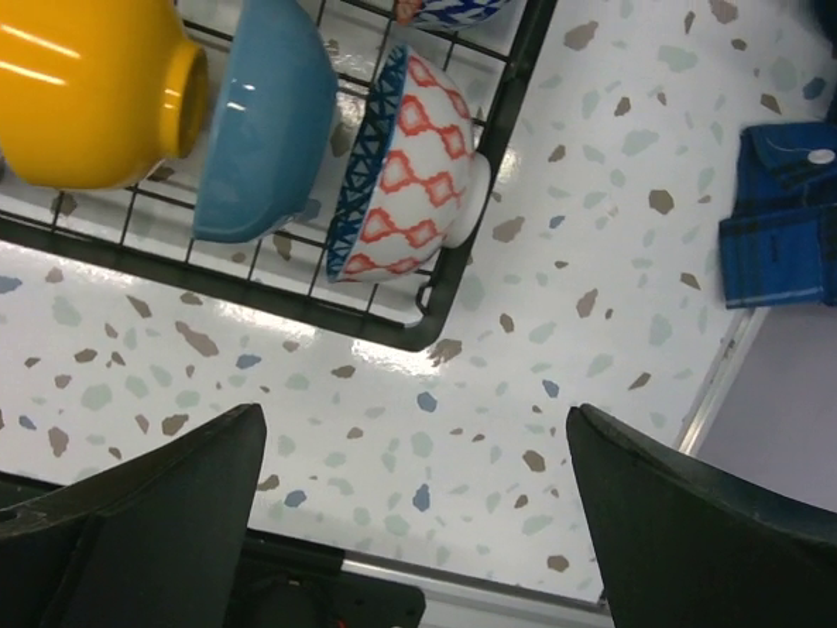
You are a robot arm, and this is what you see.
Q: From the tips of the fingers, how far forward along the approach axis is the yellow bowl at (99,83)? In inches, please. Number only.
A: 5.2
